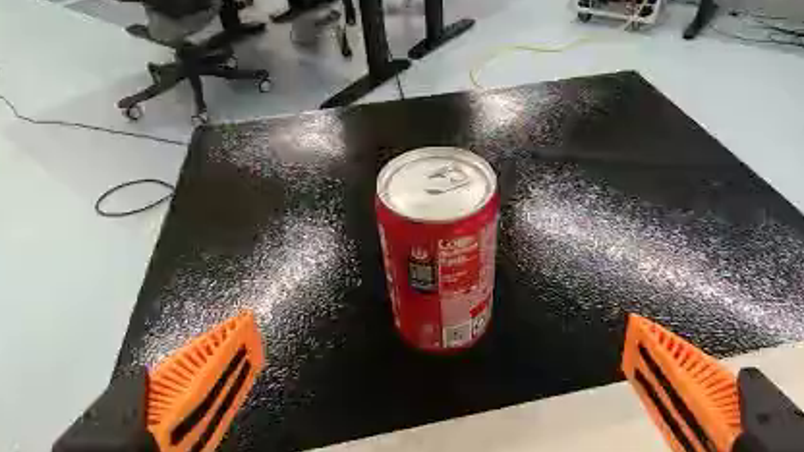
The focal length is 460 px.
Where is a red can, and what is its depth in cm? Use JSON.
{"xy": [437, 203], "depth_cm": 20.0}
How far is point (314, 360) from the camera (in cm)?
27.3
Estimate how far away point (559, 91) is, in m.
0.492
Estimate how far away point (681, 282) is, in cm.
30.1
